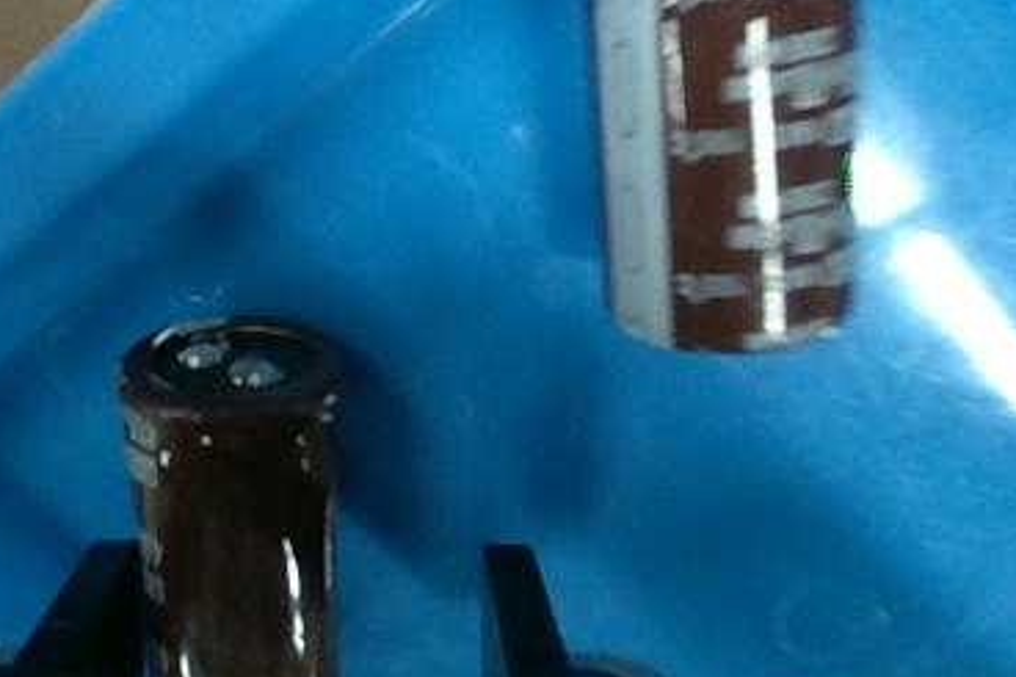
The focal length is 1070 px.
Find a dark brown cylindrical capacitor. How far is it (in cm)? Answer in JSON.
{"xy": [230, 399], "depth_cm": 12.8}
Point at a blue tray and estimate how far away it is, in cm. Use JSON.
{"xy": [959, 520], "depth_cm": 15.8}
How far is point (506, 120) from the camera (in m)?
0.141
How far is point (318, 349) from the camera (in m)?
0.142
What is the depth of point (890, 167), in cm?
14.1
